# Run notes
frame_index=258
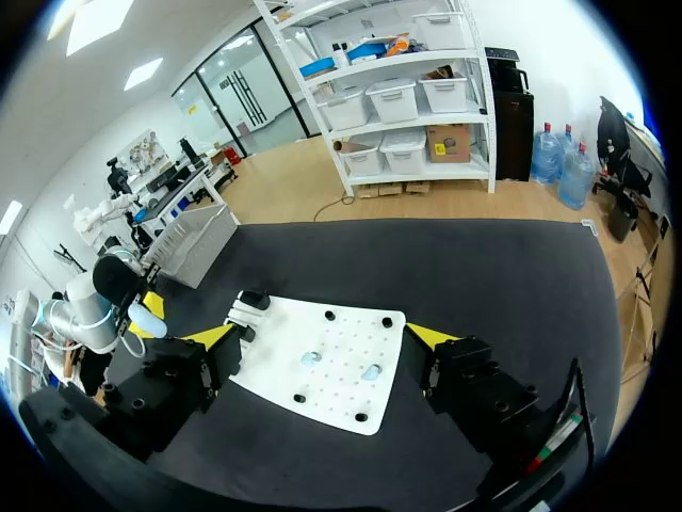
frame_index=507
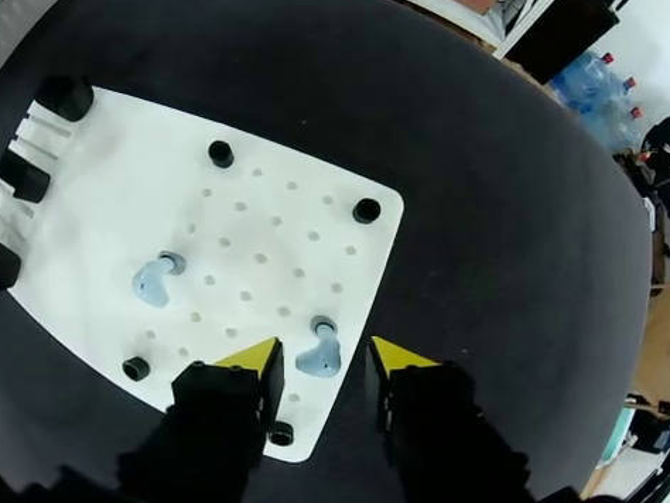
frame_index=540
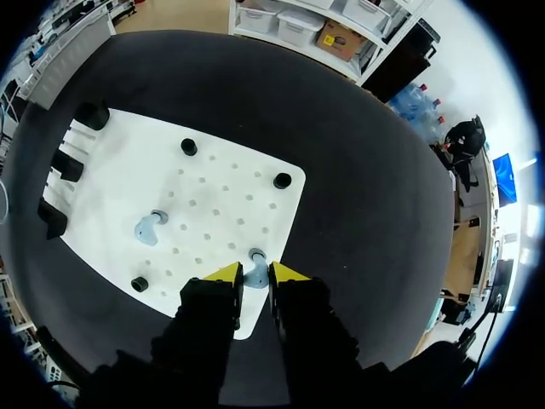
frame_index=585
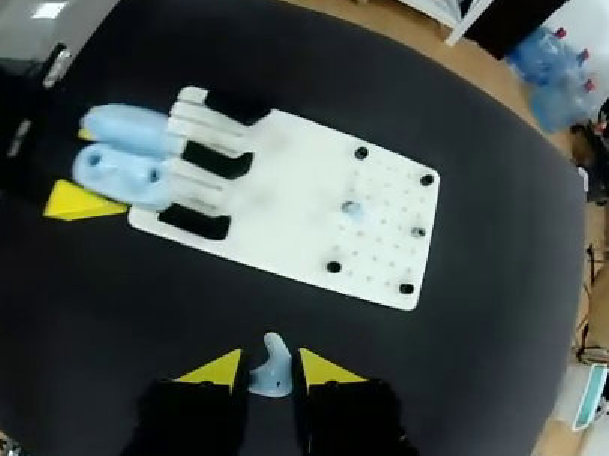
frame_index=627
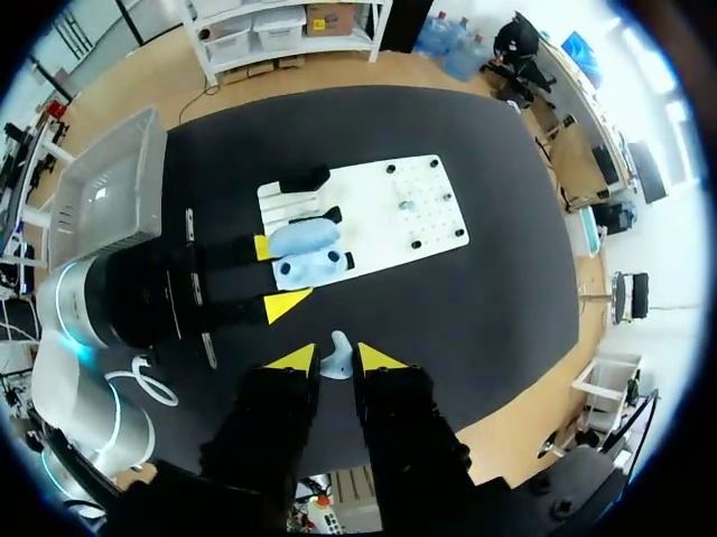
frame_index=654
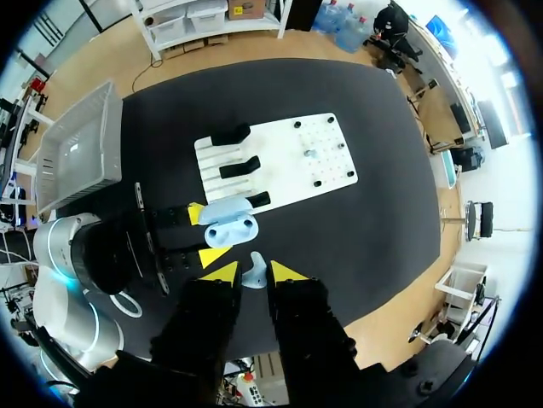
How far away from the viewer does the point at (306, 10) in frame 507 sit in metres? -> 0.17 metres from the camera.
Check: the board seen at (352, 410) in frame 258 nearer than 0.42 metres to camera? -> Yes
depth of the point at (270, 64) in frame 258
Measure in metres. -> Looks like 2.51 metres.
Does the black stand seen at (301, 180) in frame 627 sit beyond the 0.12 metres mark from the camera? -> Yes
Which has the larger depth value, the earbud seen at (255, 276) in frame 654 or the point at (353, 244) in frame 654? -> The point at (353, 244) in frame 654, by depth.
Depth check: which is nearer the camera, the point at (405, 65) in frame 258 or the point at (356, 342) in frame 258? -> The point at (356, 342) in frame 258, by the look of it.
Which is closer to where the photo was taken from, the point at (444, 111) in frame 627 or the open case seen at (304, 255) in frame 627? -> The open case seen at (304, 255) in frame 627, I think.
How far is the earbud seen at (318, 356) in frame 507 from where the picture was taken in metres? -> The camera is 0.11 metres from the earbud seen at (318, 356) in frame 507.
